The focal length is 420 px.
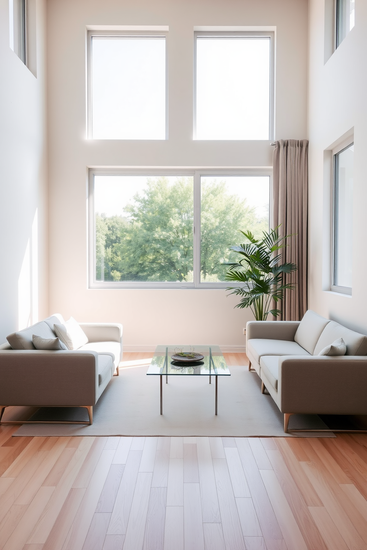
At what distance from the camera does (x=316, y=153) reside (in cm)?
532

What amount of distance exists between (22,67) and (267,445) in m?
4.71

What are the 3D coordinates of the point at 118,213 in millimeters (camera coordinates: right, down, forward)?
(-930, -887, 6090)

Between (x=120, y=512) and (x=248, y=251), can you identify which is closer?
(x=120, y=512)

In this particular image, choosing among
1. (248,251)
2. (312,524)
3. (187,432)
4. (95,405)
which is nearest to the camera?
(312,524)

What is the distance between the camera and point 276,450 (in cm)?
299

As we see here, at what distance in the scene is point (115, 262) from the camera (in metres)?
6.10

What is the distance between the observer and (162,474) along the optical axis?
2.64 meters

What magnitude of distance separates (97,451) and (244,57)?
18.0 ft

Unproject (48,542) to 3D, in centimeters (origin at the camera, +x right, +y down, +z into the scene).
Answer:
(-63, 125, 196)

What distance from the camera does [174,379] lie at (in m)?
4.75

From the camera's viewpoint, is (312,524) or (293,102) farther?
(293,102)

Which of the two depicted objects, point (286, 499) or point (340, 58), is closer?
point (286, 499)

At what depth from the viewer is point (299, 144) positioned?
571 centimetres

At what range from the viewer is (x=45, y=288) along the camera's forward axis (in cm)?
579

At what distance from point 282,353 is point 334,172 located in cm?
231

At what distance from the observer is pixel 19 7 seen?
5.11m

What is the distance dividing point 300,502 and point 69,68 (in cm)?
580

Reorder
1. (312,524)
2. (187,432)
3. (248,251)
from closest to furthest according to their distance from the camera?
(312,524) < (187,432) < (248,251)

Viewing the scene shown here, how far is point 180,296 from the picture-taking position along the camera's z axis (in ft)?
19.5

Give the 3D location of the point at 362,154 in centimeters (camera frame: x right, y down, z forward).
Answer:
(165, -111, 389)

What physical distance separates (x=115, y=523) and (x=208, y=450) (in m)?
1.01

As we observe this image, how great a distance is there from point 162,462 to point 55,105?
494 centimetres
